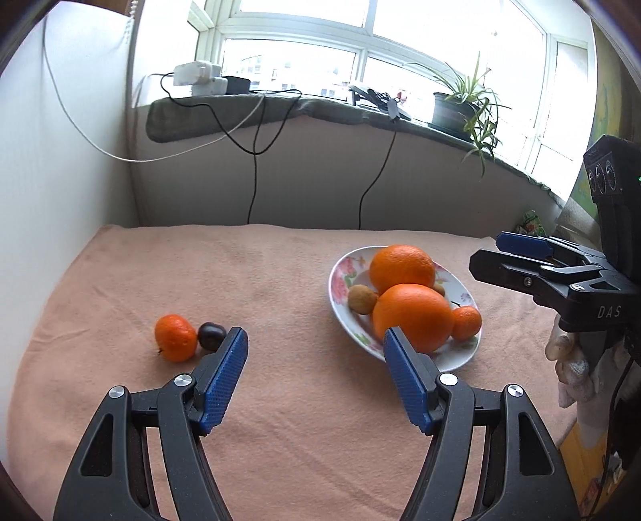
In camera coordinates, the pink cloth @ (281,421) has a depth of 6.1 inches.
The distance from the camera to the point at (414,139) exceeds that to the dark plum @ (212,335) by 10.2 inches.
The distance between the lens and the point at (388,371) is 7.9 inches.
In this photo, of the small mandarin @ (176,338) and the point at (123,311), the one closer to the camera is the small mandarin @ (176,338).
